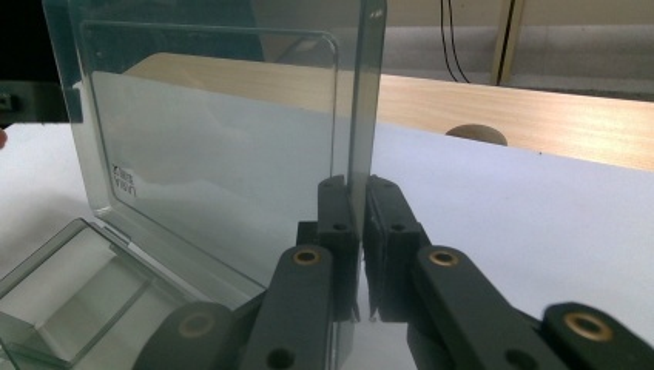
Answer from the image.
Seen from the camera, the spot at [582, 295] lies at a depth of 162 mm.
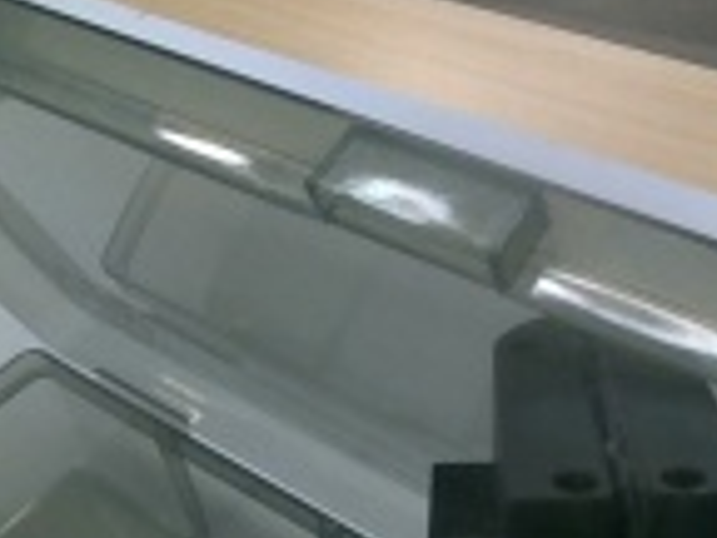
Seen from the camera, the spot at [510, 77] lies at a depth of 457 mm.
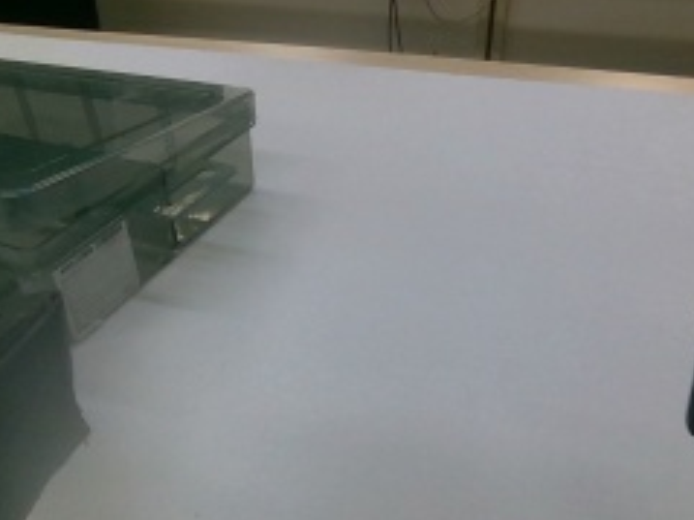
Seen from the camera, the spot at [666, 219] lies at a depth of 271 mm.
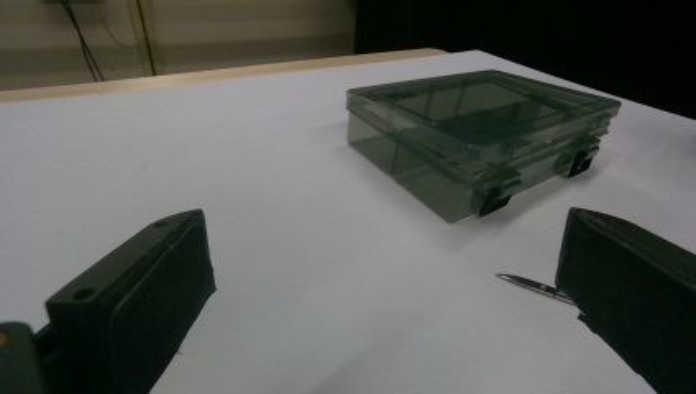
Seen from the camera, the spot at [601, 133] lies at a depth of 305 mm.
